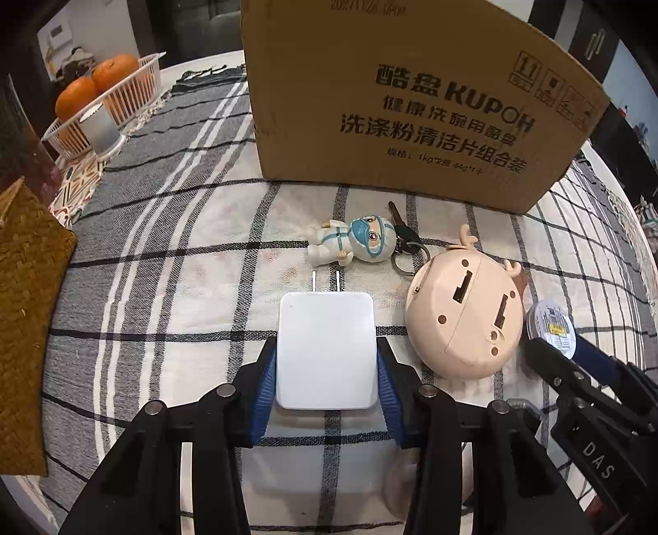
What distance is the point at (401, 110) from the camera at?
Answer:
0.108 m
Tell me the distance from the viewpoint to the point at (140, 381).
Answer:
0.112 m
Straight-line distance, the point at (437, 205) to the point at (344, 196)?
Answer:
0.072 m
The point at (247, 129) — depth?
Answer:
0.206 m
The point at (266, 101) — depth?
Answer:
0.107 m
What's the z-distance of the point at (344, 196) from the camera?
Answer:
0.171 m
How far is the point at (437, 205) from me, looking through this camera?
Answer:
0.172 m
